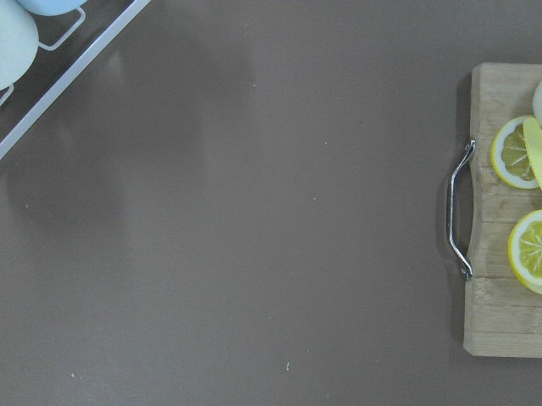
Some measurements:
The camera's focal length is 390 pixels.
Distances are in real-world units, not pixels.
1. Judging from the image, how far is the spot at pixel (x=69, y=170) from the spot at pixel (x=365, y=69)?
around 26.8 cm
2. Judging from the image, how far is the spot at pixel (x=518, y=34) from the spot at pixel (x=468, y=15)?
around 4.5 cm
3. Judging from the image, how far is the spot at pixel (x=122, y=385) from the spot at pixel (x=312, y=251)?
around 20.1 cm
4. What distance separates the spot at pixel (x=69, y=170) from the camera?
around 34.1 cm
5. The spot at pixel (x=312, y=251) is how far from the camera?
around 33.6 cm
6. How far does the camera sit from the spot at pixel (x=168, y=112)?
around 33.9 cm
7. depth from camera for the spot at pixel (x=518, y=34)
around 33.2 cm
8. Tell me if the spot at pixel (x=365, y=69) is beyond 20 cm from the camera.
yes
